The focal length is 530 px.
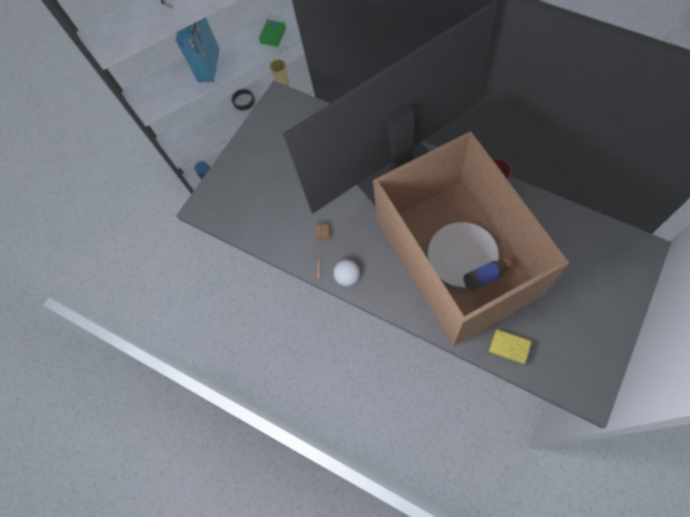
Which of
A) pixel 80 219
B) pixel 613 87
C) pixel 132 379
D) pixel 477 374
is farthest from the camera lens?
pixel 80 219

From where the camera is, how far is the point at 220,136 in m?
2.176

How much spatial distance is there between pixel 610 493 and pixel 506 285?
1.044 meters

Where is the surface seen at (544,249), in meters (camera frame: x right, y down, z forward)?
(0.438, -0.020, 1.131)

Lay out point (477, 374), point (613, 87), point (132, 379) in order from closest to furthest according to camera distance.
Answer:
point (613, 87), point (477, 374), point (132, 379)

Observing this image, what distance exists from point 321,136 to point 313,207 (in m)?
0.246

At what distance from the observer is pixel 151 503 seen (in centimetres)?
195.5

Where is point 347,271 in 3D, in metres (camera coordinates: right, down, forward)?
(0.008, 0.033, 1.289)

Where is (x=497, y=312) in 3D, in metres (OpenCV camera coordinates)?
(0.342, 0.122, 1.163)

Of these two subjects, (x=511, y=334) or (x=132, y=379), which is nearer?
(x=511, y=334)

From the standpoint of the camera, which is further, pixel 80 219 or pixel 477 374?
pixel 80 219

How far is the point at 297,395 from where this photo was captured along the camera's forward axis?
204.0 cm

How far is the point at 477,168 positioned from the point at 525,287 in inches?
13.58

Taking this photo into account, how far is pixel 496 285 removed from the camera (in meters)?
1.298

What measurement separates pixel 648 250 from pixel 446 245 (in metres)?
0.507

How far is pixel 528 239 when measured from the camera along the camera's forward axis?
46.64 inches

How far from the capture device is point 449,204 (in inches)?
54.95

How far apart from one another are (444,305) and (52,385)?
1.753 meters

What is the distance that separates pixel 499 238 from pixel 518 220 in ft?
0.522

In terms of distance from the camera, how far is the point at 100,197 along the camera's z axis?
2.468 m

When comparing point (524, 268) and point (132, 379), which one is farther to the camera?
point (132, 379)

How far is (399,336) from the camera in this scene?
2081 millimetres

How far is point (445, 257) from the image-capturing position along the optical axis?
133.5cm
